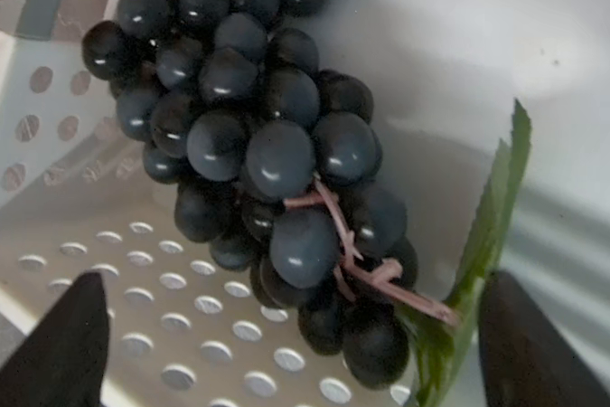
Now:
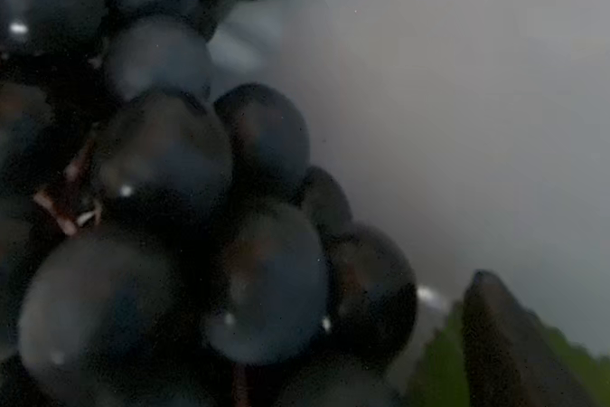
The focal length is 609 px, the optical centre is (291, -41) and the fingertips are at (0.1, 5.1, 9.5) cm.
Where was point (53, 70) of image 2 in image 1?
[204, 34]
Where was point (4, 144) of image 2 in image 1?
[186, 63]
